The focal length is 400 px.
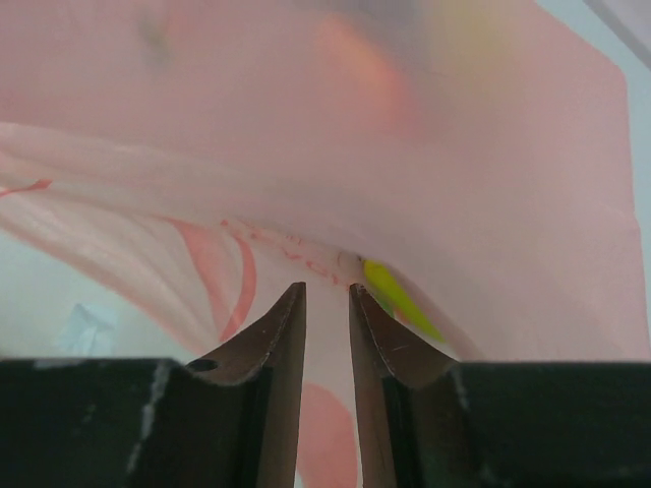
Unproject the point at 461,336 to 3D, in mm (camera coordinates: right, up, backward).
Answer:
(98, -67, -297)

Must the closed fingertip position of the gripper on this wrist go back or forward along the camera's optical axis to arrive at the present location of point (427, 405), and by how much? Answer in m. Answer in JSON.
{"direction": "back", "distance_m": 0.107}

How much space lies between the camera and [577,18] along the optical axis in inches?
14.12

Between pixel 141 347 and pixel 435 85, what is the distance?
29.3cm

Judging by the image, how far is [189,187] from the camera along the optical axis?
0.270m

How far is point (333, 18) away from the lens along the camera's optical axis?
30.3cm

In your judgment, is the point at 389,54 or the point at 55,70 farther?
the point at 389,54

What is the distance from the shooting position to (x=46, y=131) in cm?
25.9

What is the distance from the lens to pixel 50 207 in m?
0.258

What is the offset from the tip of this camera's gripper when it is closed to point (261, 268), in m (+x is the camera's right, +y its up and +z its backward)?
(-0.046, 0.001, -0.129)

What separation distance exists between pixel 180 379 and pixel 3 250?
0.915ft

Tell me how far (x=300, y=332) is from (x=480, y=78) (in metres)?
0.299

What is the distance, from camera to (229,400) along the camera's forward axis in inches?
1.79

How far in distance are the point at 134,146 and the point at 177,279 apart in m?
0.093

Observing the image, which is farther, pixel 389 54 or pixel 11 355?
pixel 389 54

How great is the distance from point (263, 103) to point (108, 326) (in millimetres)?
184

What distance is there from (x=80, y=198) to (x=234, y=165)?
104mm

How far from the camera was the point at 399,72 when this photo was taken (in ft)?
1.037

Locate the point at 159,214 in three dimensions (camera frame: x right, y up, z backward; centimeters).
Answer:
(-11.7, 2.3, -27.1)

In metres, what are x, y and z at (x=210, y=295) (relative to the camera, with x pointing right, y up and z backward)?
(-0.081, -0.033, -0.268)

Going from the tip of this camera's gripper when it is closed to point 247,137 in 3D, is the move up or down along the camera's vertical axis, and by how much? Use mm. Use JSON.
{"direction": "up", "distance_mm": 94}

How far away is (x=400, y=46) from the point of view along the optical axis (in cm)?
31.8

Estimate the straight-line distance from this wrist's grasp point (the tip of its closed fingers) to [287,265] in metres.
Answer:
0.137

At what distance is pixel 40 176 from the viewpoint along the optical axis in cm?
25.8
